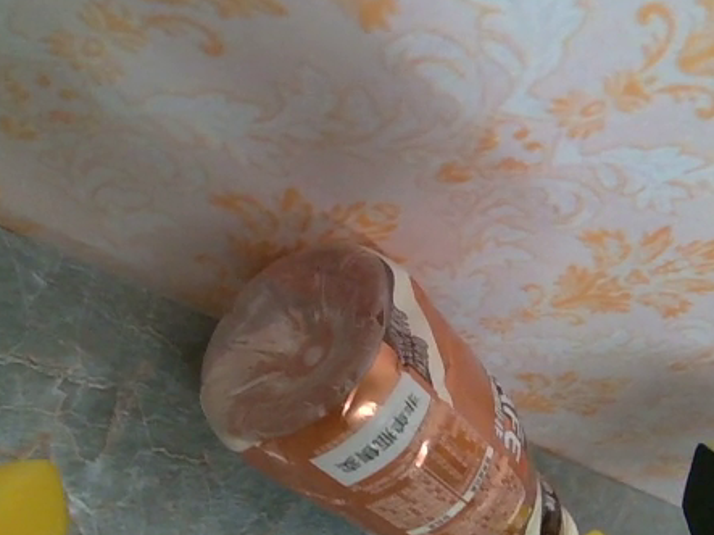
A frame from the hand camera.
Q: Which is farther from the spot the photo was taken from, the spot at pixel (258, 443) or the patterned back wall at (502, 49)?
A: spot at pixel (258, 443)
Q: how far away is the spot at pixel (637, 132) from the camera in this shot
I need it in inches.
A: 5.0
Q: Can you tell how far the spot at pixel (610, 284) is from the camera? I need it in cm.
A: 18.0
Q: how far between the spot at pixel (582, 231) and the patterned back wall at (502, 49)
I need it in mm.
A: 64
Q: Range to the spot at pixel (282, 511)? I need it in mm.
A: 181
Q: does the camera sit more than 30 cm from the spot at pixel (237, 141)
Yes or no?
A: No
